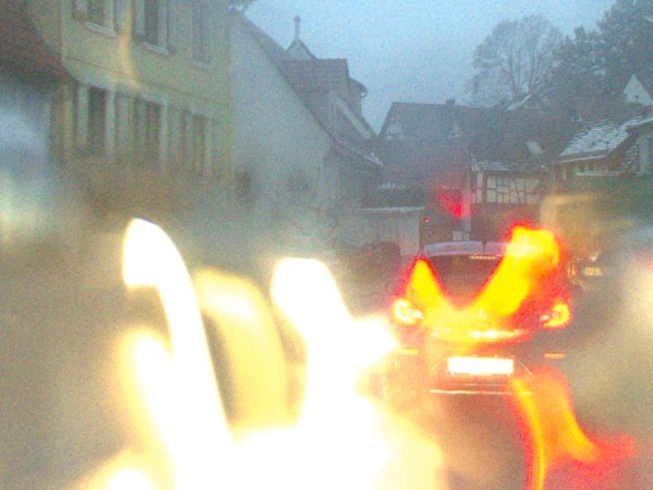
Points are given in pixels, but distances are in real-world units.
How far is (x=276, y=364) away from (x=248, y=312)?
1.70 ft

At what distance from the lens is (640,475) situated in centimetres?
952

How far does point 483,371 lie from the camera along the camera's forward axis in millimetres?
11523

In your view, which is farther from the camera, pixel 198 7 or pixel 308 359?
pixel 198 7

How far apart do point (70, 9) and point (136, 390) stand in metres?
18.1

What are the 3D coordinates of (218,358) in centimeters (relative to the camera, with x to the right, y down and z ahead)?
(-97, 98, 1314)

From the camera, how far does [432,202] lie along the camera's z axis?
7212 centimetres

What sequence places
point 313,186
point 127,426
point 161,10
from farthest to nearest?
1. point 313,186
2. point 161,10
3. point 127,426

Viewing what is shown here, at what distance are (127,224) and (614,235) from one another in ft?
46.4

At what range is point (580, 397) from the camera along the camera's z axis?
11386 mm

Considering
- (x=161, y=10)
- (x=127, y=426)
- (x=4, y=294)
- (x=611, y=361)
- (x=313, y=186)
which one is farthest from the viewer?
(x=313, y=186)

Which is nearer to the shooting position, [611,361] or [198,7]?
[611,361]

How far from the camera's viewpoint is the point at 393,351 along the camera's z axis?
11624mm

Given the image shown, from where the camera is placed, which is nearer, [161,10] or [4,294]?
[4,294]

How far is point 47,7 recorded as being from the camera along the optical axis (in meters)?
29.6

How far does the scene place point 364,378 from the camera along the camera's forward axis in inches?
458

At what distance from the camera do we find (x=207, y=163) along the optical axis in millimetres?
37854

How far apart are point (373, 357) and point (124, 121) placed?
2145cm

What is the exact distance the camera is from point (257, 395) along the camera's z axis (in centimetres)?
1318

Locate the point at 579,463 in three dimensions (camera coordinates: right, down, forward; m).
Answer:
(1.74, 1.43, 9.81)

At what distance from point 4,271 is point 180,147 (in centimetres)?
1929

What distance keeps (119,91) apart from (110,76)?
56 centimetres

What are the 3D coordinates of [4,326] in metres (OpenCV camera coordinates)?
(-3.51, 0.85, 16.24)
